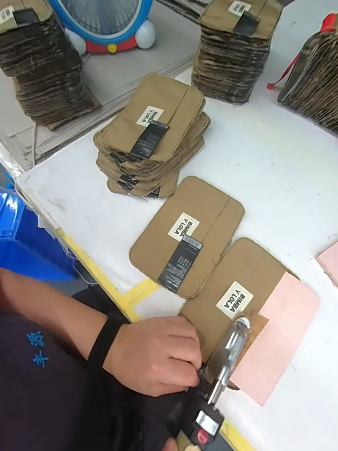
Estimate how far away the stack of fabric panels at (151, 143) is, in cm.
40.3
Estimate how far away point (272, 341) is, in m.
0.305
